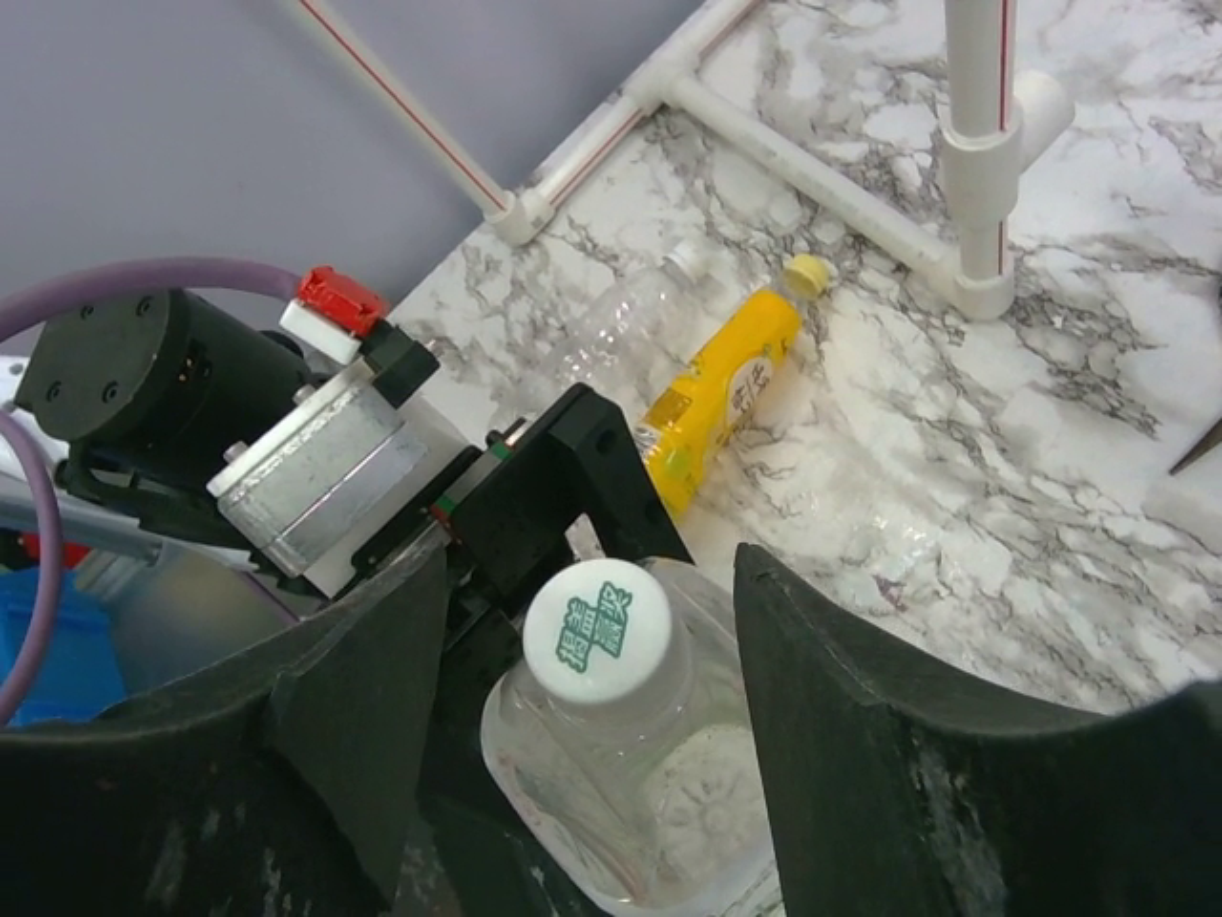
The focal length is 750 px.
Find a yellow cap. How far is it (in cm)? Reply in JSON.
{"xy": [810, 276], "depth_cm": 52.0}
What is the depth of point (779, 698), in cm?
10.1
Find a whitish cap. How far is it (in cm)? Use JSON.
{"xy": [598, 633], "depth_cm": 13.7}
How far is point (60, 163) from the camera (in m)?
0.55
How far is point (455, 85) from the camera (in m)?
0.68
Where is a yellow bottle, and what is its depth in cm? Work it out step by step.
Position in the image: (726, 392)
Edge pixels: (696, 355), (757, 394)
Apparent span = sqrt((757 - 696)**2 + (394 - 355)**2) = 72 px
Physical span ~ 5.0 cm
Distance = focal length * physical span / apparent span = 750 * 5.0 / 72 = 52.1 cm
